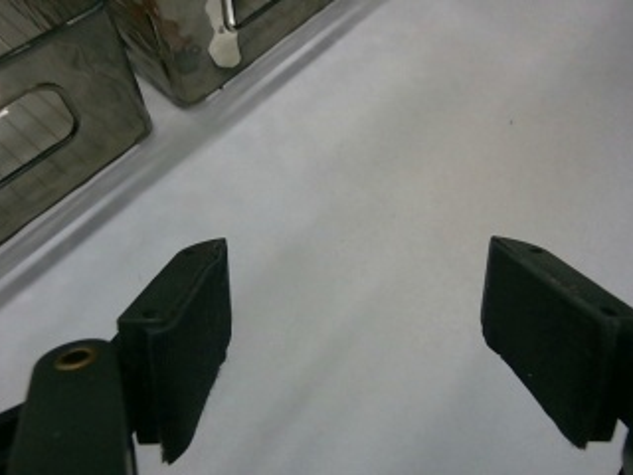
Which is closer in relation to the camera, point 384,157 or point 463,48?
point 384,157

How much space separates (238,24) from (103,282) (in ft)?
0.46

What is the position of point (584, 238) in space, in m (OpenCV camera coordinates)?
(0.140, 0.001, 0.221)

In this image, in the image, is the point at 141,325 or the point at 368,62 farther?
the point at 368,62

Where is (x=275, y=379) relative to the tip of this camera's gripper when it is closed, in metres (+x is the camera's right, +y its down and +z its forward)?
(-0.029, 0.052, 0.068)

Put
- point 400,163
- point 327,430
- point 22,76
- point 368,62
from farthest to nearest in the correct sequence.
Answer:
point 368,62 → point 400,163 → point 327,430 → point 22,76

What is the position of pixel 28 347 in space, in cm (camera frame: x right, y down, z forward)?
(-11.9, 4.6, 17.9)

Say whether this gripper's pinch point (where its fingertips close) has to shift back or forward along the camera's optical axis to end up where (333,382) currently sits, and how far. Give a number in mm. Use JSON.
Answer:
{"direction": "forward", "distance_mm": 69}

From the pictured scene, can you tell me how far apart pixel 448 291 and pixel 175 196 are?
5.51 inches

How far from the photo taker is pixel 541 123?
249 mm

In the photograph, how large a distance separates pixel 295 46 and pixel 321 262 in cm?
13.7

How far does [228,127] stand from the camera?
0.23 m

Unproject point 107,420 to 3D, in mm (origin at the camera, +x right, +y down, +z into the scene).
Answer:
(-26, 23, 54)

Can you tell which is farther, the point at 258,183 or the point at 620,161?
the point at 620,161

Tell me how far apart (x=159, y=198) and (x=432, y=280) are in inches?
5.44

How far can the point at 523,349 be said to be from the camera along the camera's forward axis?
0.282 feet

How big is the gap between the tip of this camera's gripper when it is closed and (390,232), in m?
0.10

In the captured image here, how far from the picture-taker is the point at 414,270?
0.21 m

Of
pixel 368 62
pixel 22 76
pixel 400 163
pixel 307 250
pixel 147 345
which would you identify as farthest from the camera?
pixel 368 62

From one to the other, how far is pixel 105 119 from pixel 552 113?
24.4 centimetres

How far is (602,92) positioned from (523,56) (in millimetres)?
53

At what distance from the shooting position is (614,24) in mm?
291

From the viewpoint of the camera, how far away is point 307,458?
0.560 feet

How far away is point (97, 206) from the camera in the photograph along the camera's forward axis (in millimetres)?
206

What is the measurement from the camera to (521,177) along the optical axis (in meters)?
0.23

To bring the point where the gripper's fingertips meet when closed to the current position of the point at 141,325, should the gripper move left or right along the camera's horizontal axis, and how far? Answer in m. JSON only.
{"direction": "left", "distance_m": 0.038}

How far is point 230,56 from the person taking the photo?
0.23m
